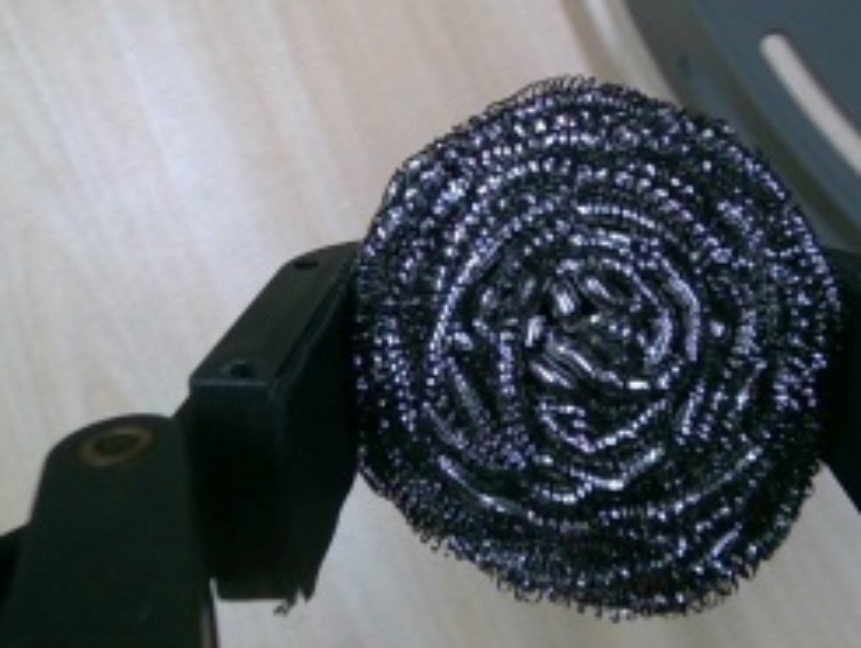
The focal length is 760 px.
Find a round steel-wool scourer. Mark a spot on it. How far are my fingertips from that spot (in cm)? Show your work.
Where the fingertips would meet: at (570, 282), depth ~ 11.2 cm
Round steel-wool scourer: at (600, 313), depth ~ 8.0 cm
Ahead = object depth - fingertip depth = 8.0 - 11.2 = -3.2 cm
Right of the fingertips ~ 0.1 cm
Down from the fingertips ~ 0.1 cm
Total distance = sqrt(ahead**2 + right**2 + down**2) = sqrt((-3.2)**2 + 0.1**2 + 0.1**2) = 3.2 cm
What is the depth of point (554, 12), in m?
0.203
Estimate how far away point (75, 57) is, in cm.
19.9
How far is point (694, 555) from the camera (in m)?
0.081
